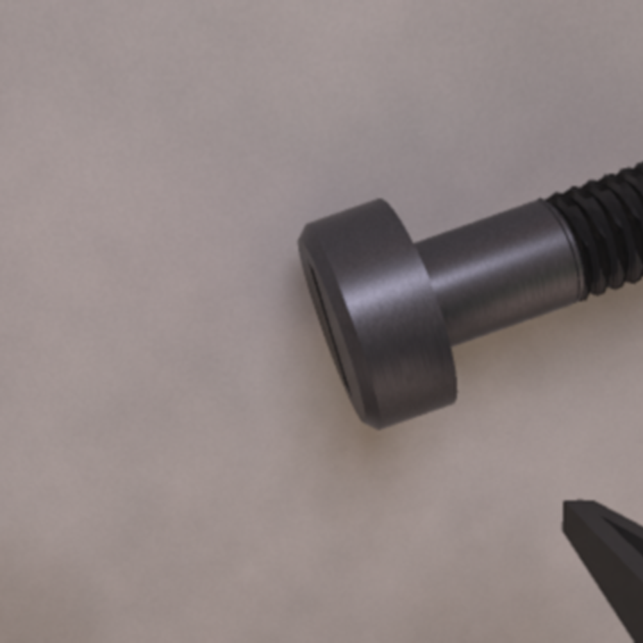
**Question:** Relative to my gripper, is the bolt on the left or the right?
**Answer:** Right

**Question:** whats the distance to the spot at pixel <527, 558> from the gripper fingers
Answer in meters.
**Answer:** 0.092 m

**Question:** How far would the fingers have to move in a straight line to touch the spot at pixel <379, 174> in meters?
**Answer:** 0.066 m

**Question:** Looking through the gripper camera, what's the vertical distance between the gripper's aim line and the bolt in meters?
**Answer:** Up by 0.042 m

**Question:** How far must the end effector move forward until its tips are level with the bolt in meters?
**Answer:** 0.009 m

